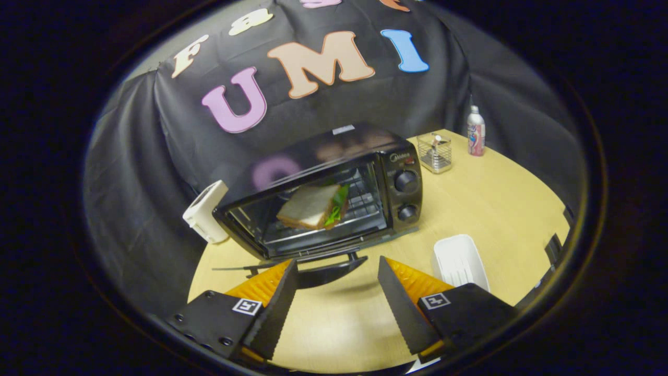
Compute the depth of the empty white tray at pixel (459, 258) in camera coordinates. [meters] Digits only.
0.221
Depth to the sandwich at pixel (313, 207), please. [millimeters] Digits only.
298
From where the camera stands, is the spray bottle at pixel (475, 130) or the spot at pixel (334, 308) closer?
spot at pixel (334, 308)
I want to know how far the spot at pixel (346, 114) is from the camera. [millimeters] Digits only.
619
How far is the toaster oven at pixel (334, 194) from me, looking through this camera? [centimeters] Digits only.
30.9
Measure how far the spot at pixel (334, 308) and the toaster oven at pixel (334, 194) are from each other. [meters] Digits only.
0.235
